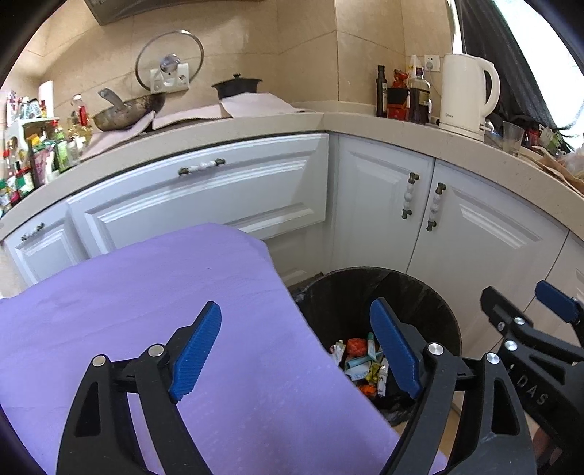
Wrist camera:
Q: Length of the straight line joining the surface at 125,108 and the surface at 187,419?
[a] 78.7cm
[b] 20.4cm
[c] 40.0cm
A: a
Q: Distance from the surface at 390,219 to the surface at 271,208?
[a] 75.4cm
[b] 34.5cm
A: b
Q: The surface at 278,381 to the surface at 415,264, how far?
[a] 94.3cm
[b] 174.5cm
[c] 50.9cm
A: c
Q: Please tell me the depth of the surface at 278,381 as seen from the camera.
[a] 28.6cm
[b] 4.8cm
[c] 15.8cm
[d] 8.8cm
A: c
Q: I'd like the distance from the camera to the surface at 271,208.
[a] 140.5cm
[b] 66.4cm
A: b
